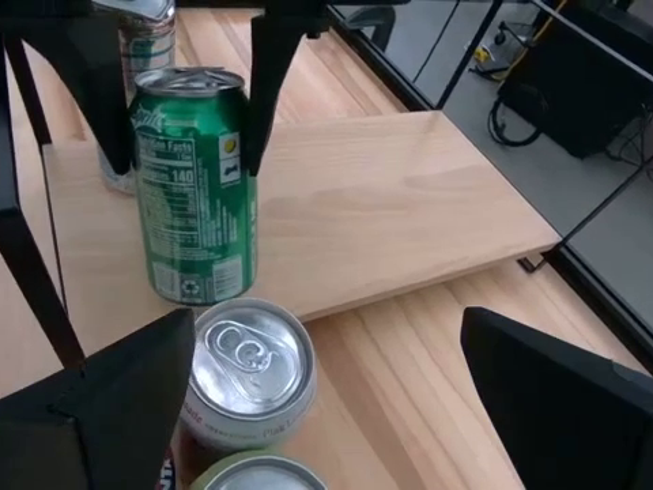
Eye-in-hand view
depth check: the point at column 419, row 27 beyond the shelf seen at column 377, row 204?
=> Yep
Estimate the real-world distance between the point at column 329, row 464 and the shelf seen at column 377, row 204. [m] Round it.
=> 0.21m
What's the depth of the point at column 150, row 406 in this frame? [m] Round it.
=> 0.08m
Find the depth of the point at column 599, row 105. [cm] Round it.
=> 217cm
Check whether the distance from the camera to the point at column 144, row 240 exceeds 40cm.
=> Nope
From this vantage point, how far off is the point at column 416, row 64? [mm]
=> 2606mm
